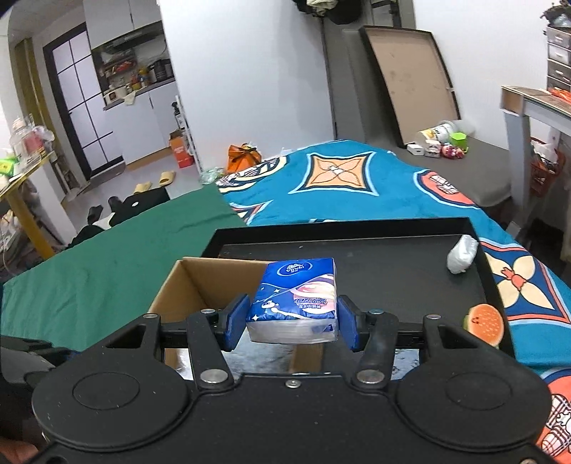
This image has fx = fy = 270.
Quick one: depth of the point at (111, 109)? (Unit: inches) Around 76.4 inches.
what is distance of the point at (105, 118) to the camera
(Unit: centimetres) It's roughly 229.1 centimetres from the lens.
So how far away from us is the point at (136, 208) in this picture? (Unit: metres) It's roughly 1.149 metres from the lens.
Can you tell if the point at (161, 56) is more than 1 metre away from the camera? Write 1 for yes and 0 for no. 1
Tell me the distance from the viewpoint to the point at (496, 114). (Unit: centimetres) Approximately 63.3 centimetres.
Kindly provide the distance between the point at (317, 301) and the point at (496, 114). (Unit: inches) My estimate is 37.5 inches.
